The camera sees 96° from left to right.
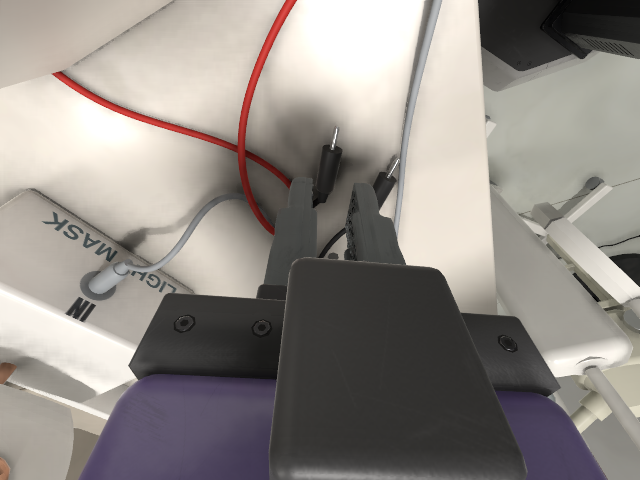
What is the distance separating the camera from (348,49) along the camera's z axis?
145 millimetres

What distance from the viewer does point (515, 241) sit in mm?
672

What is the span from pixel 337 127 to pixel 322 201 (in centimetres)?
4.9

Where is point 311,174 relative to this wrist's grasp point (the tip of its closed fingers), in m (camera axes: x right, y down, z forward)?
(-0.011, -0.023, 0.033)

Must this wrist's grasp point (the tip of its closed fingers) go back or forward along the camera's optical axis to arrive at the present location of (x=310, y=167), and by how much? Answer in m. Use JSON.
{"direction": "forward", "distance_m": 0.029}

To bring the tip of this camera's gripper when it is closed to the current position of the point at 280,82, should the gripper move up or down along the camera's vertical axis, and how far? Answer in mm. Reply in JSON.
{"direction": "up", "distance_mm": 64}

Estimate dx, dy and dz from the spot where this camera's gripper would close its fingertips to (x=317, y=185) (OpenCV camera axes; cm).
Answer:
(-0.7, -1.4, 2.7)

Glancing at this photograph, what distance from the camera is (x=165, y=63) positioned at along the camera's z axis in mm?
149

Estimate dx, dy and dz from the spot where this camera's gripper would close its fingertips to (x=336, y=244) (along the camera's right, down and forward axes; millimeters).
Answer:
(8, 24, 73)

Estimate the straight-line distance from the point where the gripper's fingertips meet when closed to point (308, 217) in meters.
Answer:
0.04

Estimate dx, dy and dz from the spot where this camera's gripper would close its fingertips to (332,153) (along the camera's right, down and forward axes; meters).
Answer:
(0.002, -0.030, 0.010)

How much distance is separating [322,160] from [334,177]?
1.3 centimetres

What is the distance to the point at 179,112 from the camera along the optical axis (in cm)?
16.4

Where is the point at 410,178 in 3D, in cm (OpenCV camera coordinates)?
(6.0, -4.1, 19.1)

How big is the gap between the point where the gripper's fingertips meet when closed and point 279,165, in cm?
5.1

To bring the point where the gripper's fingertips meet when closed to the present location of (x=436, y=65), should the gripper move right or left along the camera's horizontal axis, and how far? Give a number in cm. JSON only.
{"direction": "right", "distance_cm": 5.5}

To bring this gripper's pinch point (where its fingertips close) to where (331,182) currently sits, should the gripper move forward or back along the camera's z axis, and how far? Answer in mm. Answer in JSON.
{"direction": "forward", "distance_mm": 23}

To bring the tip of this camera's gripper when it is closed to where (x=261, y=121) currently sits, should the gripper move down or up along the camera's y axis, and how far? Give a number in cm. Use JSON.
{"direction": "up", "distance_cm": 4.9}

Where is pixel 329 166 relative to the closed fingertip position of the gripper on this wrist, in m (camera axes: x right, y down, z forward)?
(0.000, -0.024, 0.016)
